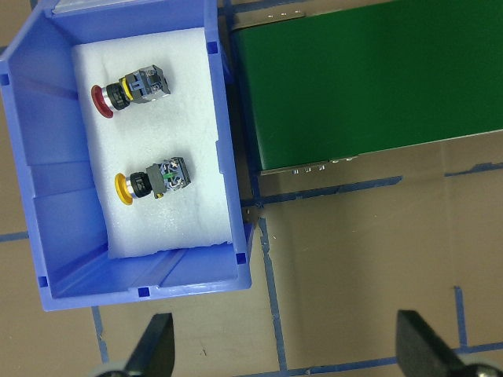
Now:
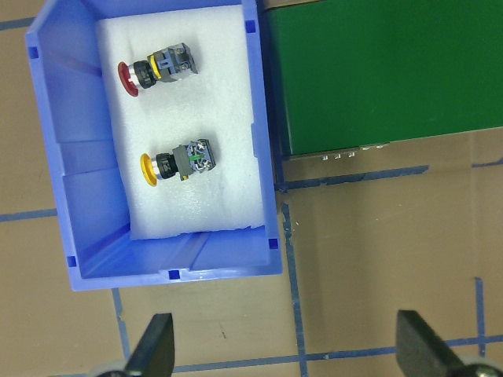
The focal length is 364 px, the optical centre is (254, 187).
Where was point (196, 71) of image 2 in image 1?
[169, 91]
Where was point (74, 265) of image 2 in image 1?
[45, 285]
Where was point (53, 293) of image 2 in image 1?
[34, 314]
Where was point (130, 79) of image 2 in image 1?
[103, 101]
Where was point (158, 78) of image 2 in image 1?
[130, 100]
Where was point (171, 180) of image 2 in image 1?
[147, 198]
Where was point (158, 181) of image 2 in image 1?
[134, 199]
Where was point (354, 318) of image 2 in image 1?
[336, 331]
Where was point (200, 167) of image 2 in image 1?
[173, 185]
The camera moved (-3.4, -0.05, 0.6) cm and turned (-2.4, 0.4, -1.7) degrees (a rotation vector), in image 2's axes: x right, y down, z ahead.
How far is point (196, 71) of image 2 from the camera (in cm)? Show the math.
Match in image 1: (169, 91)
Lens distortion: small
Without the rotation = (169, 91) rotated by (2.4, -0.4, 1.7) degrees = (168, 72)
Shift in x = 168 - 196 = -28 px
Pixels from centre = 168 - 254 = -86 px
Depth = (focal length × move right - pixels from centre × move ahead) / shift = (364 × (-3.4) - (-86) × 0.6) / (-28) = (-1237.6 - (-51.6)) / (-28) = -1186 / (-28) = 42.4 cm
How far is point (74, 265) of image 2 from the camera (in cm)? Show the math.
Match in image 1: (45, 285)
Lens distortion: small
Without the rotation = (45, 285) rotated by (2.4, -0.4, 1.7) degrees = (41, 263)
Shift in x = 41 - 74 = -33 px
Pixels from centre = 41 - 254 = -213 px
Depth = (focal length × move right - pixels from centre × move ahead) / shift = (364 × (-3.4) - (-213) × 0.6) / (-33) = (-1237.6 - (-127.8)) / (-33) = -1109.8 / (-33) = 33.6 cm
